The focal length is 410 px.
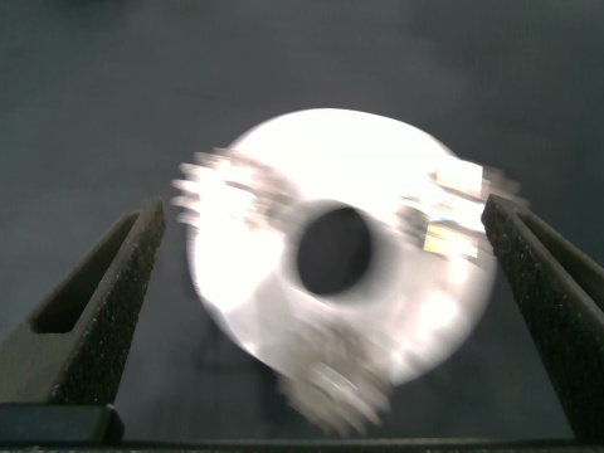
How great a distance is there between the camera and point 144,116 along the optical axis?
0.678 ft

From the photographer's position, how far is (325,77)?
7.95 inches

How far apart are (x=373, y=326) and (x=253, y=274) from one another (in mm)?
67

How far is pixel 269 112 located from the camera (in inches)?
8.05

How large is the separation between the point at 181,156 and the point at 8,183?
0.10 metres

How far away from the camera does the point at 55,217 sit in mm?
215

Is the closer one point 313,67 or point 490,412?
point 313,67

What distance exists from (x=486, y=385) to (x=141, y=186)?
21.2cm

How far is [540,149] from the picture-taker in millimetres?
205

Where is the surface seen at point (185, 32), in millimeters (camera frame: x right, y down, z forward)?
(-58, -97, 201)

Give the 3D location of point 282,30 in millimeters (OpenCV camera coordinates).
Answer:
(-10, -96, 200)

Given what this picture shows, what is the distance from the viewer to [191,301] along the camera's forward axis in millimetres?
219

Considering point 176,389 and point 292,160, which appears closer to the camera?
point 292,160

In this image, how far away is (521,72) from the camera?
200 millimetres

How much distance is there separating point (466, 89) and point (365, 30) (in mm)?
57

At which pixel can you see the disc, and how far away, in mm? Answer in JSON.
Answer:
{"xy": [254, 302], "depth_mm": 212}

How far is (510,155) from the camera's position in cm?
20.5
